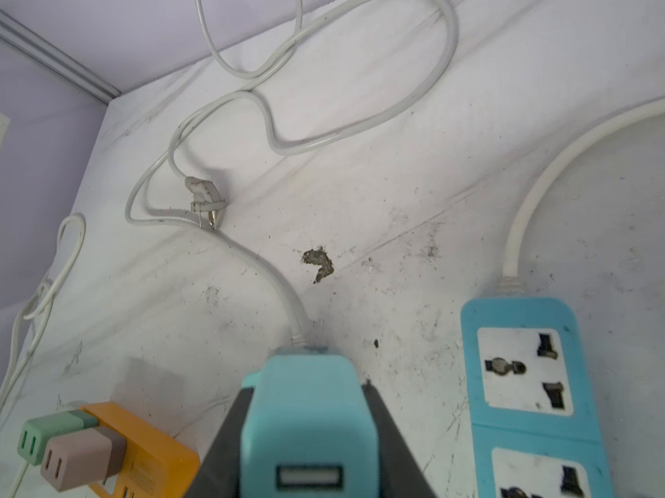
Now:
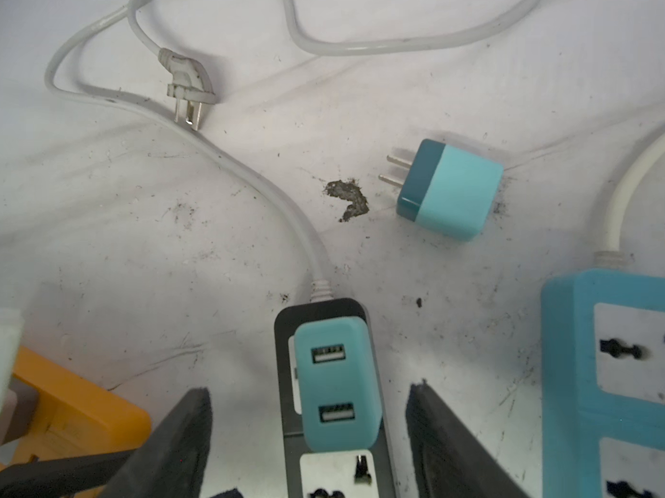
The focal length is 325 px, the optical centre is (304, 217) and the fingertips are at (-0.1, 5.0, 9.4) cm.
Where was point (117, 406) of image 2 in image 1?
[175, 449]
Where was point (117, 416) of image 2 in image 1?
[173, 457]
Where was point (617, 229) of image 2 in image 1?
[514, 256]
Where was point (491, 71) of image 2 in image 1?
[416, 134]
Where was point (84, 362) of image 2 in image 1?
[158, 417]
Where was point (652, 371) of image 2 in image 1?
[529, 383]
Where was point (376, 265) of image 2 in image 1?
[342, 315]
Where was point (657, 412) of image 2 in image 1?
[535, 420]
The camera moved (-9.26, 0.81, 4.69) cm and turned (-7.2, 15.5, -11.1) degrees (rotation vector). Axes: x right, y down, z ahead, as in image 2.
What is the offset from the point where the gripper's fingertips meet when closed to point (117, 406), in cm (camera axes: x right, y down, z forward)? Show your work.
Same point in image 1: (175, 449)
Lens distortion: small
Without the rotation = (175, 449) rotated by (7.2, -15.5, 11.1) degrees = (29, 387)
Parallax in x = 29 − 117 = -88 px
Pixels from centre = 29 − 304 = -275 px
Depth = (focal length × move right − pixels from centre × move ahead) / parallax = (325 × (-9.26) − (-275) × 4.69) / (-88) = (-3009.5 − (-1289.75)) / (-88) = -1719.75 / (-88) = 19.5 cm
Right of the camera ≈ -11.3 cm
Down from the camera ≈ 10.7 cm
From the fingertips = (right, down, depth) − fingertips = (-11.3, 10.7, 19.5) − (-0.1, 5.0, 9.4) = (-11.2, 5.7, 10.1) cm
Would the fingertips close on that exact spot? no
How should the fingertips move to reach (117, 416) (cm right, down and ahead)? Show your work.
Same point in image 1: (173, 457)
Lens distortion: small
Without the rotation = (173, 457) rotated by (7.2, -15.5, 11.1) degrees = (25, 395)
Parallax in x = 25 − 117 = -92 px
Pixels from centre = 25 − 304 = -279 px
Depth = (focal length × move right − pixels from centre × move ahead) / parallax = (325 × (-9.26) − (-279) × 4.69) / (-92) = (-3009.5 − (-1308.51)) / (-92) = -1700.99 / (-92) = 18.5 cm
Right of the camera ≈ -10.7 cm
Down from the camera ≈ 10.7 cm
From the fingertips = (right, down, depth) − fingertips = (-10.7, 10.7, 18.5) − (-0.1, 5.0, 9.4) = (-10.6, 5.7, 9.1) cm
Would the fingertips close on that exact spot? no
